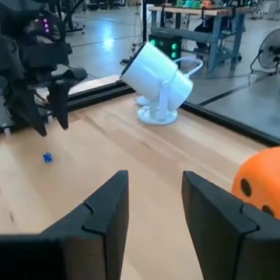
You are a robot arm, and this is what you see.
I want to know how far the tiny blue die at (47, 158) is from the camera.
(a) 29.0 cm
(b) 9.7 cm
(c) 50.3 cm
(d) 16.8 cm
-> (c)
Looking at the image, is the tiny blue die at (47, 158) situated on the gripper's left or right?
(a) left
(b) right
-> (a)
